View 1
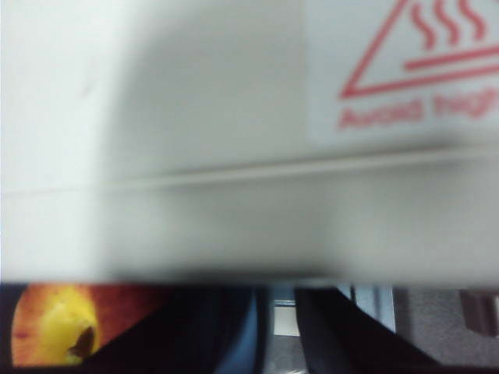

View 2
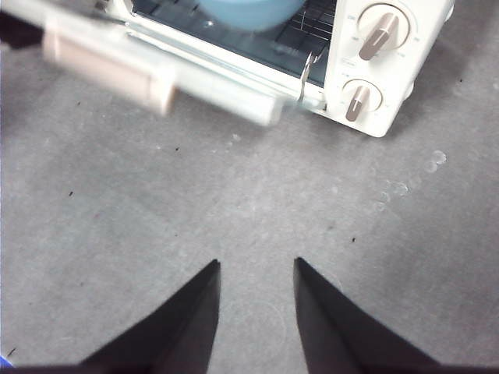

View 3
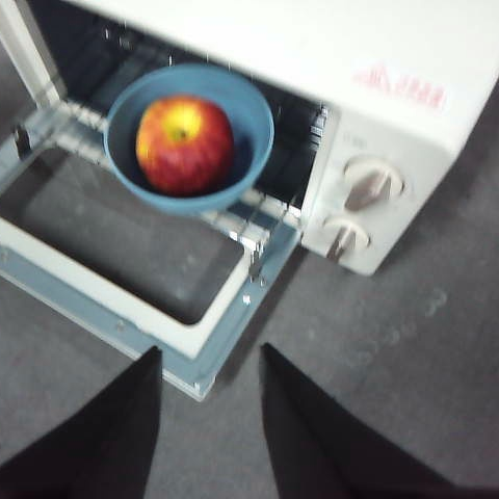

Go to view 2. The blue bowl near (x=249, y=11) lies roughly 23.4 cm from the fingertips.
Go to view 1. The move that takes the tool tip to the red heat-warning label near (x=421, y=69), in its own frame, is 3.9 cm to the right, 6.8 cm up and 1.5 cm back.
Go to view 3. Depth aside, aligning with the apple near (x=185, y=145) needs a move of 1.7 cm to the left and 2.1 cm up.
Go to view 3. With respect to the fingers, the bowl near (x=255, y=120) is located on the right.
